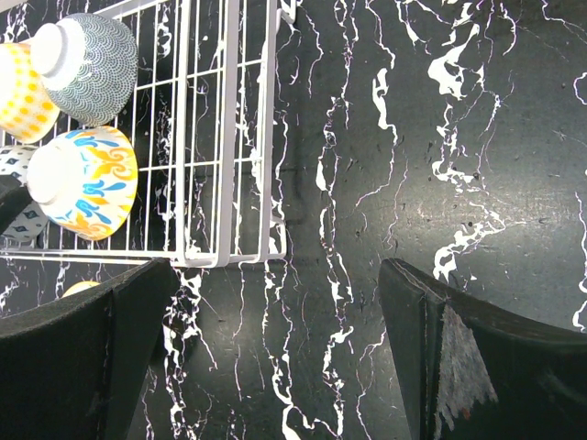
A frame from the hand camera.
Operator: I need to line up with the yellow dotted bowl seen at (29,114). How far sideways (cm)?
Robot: Roughly 28.4 centimetres left.
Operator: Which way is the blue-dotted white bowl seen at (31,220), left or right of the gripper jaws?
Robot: Left, as far as I can tell.
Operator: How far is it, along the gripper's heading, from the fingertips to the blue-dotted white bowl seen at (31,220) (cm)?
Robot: Around 17.7 centimetres forward.
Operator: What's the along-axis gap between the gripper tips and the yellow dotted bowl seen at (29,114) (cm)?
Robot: Looks like 27.2 centimetres.
